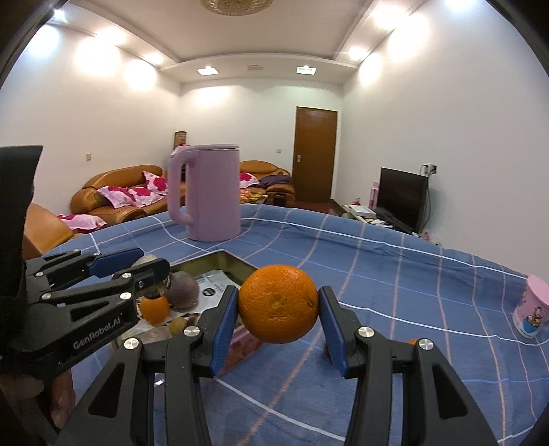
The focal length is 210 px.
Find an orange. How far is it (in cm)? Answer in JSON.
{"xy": [279, 296], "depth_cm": 10.2}
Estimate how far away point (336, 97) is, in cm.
363.8
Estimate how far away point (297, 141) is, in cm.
399.0
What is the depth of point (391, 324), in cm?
23.3
